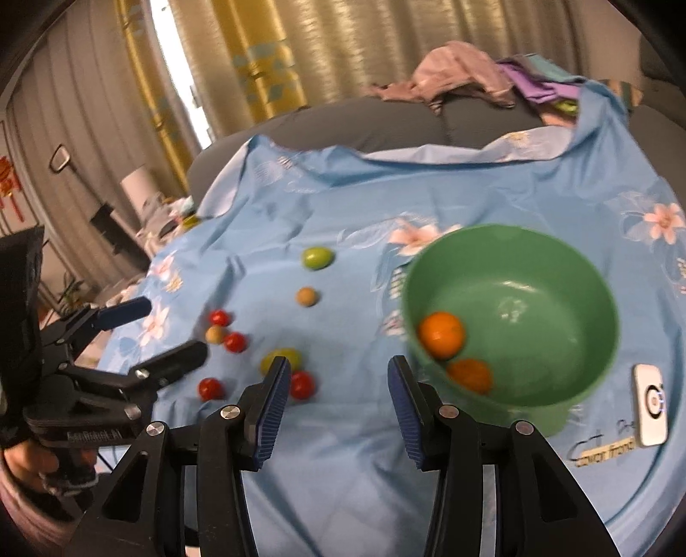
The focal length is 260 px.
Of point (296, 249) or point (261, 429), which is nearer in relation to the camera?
point (261, 429)

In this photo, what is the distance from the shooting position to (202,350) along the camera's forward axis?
139mm

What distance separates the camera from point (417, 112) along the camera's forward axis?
509 millimetres

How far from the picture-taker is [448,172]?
521mm

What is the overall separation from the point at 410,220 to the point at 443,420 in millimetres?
363

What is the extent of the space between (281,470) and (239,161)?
2.245 ft

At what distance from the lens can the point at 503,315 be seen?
0.251 meters

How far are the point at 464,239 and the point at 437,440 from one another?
236mm

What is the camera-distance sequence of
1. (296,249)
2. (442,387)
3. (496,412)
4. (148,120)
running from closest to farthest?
(496,412), (442,387), (296,249), (148,120)

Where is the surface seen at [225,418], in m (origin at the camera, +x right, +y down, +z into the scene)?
(-0.037, 0.039, 0.071)

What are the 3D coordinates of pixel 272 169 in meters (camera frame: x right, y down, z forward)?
(-0.178, -0.317, 0.605)

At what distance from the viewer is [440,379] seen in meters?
0.160

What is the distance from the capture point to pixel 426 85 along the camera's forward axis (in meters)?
0.462

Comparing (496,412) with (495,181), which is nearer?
(496,412)

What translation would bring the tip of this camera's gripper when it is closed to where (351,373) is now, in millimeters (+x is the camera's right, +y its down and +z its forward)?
(8, 43, 127)

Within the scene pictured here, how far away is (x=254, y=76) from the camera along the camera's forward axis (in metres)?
0.724

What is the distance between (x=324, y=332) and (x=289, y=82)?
1045 millimetres

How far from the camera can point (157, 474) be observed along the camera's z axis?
4.4cm

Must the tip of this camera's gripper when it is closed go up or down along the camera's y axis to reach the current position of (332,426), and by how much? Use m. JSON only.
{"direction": "down", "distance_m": 0.071}

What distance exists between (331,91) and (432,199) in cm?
74.3

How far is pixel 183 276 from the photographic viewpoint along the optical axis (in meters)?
0.463

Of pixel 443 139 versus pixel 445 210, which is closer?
pixel 445 210

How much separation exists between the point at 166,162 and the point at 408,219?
129.7 centimetres

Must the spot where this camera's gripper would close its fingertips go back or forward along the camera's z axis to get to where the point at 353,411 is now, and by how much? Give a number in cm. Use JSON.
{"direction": "forward", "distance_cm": 7.7}

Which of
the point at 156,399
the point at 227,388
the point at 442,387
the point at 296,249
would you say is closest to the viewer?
the point at 156,399

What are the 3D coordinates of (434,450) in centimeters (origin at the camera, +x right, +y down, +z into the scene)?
(2.7, 4.6, 6.5)

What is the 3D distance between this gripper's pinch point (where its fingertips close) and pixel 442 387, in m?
0.079
